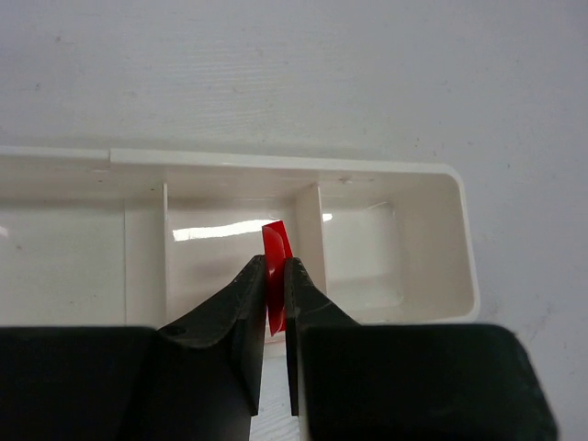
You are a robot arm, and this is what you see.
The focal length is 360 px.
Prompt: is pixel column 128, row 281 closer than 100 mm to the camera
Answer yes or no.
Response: No

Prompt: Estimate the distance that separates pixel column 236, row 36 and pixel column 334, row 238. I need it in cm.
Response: ~16.2 cm

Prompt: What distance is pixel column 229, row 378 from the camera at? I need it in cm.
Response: It's roughly 6.2 cm from the lens.

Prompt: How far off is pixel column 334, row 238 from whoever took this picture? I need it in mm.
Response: It's 254 mm away.

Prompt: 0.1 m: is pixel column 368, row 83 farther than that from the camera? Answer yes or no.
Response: Yes

